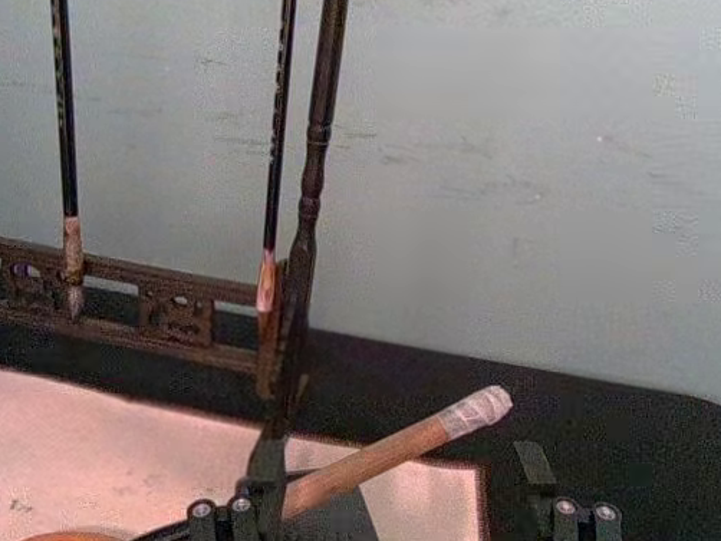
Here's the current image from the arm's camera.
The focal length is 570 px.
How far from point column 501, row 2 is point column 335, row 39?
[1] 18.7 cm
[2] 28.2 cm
1

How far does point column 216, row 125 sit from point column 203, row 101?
2.1 cm

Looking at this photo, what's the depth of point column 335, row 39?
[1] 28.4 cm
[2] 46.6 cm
1

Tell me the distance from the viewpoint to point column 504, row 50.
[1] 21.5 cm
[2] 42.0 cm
2

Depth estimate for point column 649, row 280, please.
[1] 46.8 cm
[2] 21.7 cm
1

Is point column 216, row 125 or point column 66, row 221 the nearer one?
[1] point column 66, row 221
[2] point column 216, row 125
1

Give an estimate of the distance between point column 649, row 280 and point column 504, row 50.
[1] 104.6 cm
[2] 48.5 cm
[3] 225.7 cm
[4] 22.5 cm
4

